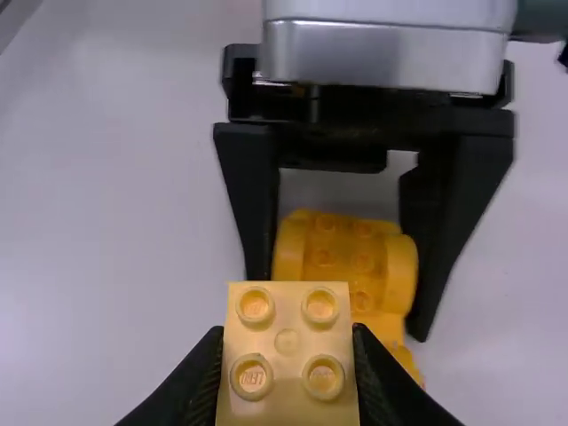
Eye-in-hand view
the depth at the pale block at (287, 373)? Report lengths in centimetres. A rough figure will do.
8 centimetres, roughly.
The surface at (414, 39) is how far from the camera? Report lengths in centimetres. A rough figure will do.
Its depth is about 8 centimetres.
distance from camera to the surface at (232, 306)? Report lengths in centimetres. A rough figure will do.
Approximately 9 centimetres.
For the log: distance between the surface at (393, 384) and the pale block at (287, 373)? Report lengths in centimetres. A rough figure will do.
Somewhere around 3 centimetres.
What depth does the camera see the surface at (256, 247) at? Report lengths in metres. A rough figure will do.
Approximately 0.12 metres.
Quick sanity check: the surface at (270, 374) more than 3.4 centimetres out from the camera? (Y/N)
Y
